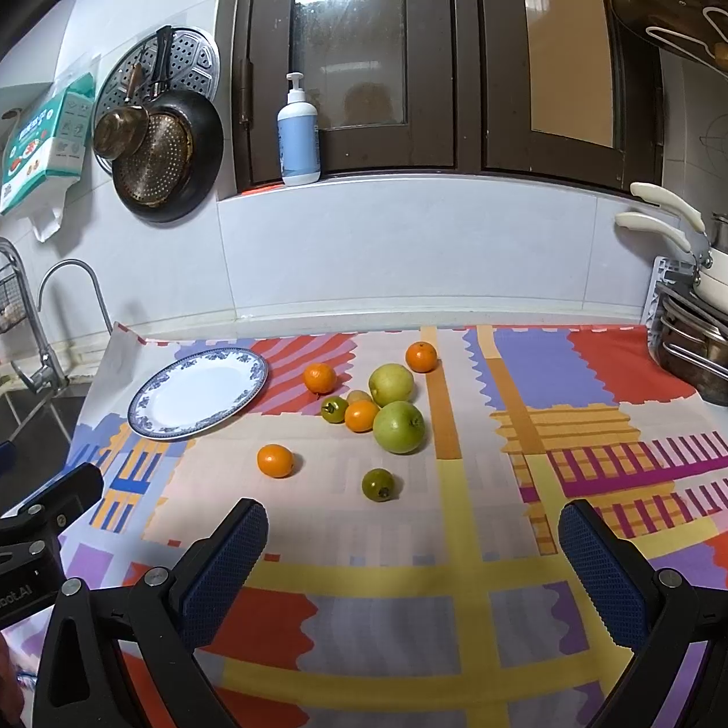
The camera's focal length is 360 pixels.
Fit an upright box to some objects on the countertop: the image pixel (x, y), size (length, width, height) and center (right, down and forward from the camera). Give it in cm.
small green fruit: [377, 484]; [2.4, 2.2, 2.2]; [1.0, 10.4, 28.1] cm
green apple: [399, 427]; [4.7, 2.9, 4.4]; [3.2, 6.5, 32.4] cm

